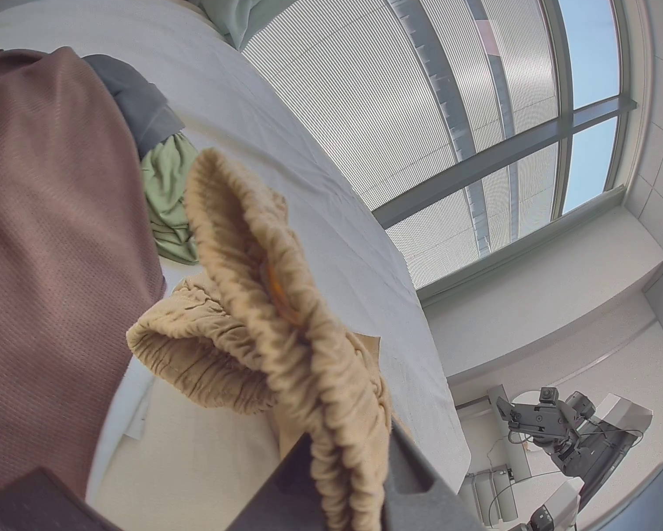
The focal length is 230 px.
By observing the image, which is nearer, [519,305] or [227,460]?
[227,460]

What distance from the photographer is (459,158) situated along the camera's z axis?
1.33 metres

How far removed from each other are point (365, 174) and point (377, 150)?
17.0 centimetres

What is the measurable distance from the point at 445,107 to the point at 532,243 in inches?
59.51

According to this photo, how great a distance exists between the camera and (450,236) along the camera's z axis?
1.76 metres

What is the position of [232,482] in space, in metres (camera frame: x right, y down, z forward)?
(-0.082, 0.167, 0.123)

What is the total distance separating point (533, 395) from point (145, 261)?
9.812 feet

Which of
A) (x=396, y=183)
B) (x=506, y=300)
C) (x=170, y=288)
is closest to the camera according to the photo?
(x=170, y=288)

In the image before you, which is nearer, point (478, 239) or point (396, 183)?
point (396, 183)

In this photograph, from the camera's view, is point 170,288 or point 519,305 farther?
point 519,305

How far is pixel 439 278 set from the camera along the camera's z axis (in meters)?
2.06

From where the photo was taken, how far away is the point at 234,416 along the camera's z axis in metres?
0.16

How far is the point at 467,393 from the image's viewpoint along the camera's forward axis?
2.01 m

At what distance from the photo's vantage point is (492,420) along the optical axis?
5.647ft

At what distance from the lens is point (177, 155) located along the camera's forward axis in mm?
192

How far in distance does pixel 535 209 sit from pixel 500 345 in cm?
130.6

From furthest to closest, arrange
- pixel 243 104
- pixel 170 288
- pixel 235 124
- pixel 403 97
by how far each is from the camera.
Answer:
pixel 403 97, pixel 243 104, pixel 235 124, pixel 170 288

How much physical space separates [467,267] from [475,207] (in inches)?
24.05

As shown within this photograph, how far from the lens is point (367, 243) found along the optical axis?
0.87 m

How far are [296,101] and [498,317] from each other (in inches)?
86.18

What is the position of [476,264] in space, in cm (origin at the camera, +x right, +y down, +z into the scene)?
(134.1, -3.6, 186.4)

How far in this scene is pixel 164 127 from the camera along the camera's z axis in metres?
0.18

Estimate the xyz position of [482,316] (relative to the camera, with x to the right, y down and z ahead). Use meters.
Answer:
(1.378, 0.446, 1.767)
